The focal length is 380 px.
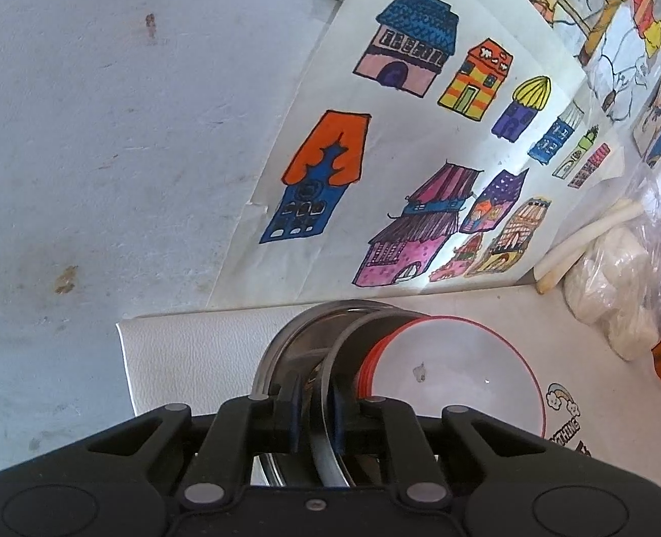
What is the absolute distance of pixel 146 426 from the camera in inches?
3.09

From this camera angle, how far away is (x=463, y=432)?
0.079 metres

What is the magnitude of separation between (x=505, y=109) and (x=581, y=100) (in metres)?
0.097

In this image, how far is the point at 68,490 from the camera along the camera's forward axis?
4.7cm

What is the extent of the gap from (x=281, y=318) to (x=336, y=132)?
0.401 feet

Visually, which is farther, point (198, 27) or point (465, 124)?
point (465, 124)

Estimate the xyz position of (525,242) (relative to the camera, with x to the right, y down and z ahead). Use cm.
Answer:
(20.5, -2.9, 35.9)

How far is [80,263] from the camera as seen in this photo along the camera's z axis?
150 millimetres

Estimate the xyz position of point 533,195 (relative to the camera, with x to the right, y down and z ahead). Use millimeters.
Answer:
(181, -67, 301)

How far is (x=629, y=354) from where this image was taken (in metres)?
0.431

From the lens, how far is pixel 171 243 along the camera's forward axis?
0.169 m

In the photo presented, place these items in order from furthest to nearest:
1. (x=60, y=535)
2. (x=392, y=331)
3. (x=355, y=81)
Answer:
(x=392, y=331) → (x=355, y=81) → (x=60, y=535)

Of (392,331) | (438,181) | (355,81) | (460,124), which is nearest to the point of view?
(355,81)

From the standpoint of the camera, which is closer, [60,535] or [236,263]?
[60,535]

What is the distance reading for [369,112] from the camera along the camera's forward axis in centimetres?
16.4

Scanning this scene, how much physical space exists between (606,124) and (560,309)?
263 mm

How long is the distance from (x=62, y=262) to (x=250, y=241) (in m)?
0.097

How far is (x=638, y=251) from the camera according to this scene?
37.9cm

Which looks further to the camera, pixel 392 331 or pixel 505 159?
pixel 505 159

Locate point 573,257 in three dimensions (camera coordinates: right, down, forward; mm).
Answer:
(329, -19, 438)

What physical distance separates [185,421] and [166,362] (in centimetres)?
10.5

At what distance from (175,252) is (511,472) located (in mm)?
167

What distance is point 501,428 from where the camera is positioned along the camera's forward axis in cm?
8.0
